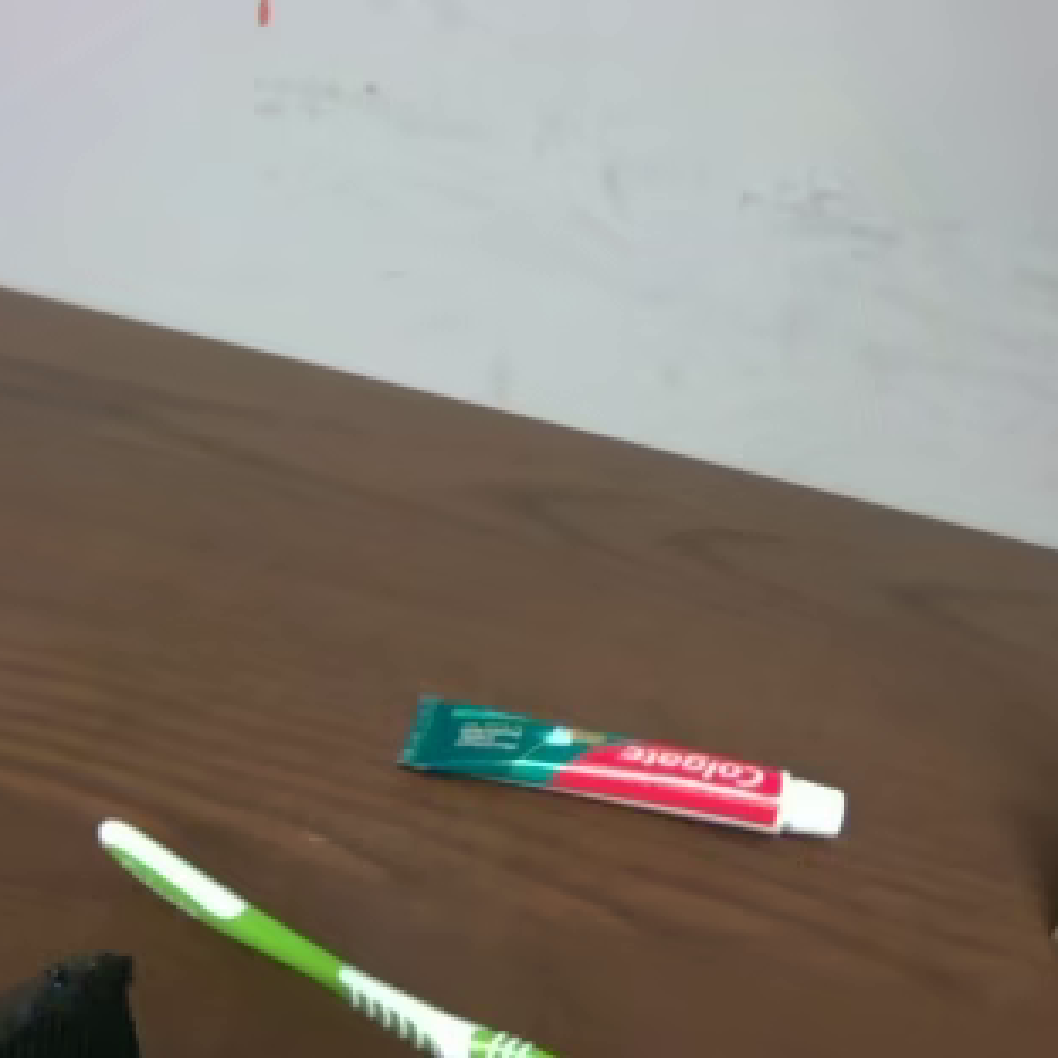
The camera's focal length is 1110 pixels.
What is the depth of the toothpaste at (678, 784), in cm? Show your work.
Real size ~ 14.6 cm
Edge pixels: (413, 731), (842, 818)
Size in pixels = sqrt((842 - 413)**2 + (818 - 731)**2) = 438 px
Distance = focal length * real size / size in pixels = 1110 * 14.6 / 438 = 37.0 cm
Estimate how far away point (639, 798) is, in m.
0.36
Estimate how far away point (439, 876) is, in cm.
32.5
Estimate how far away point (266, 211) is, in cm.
56.7
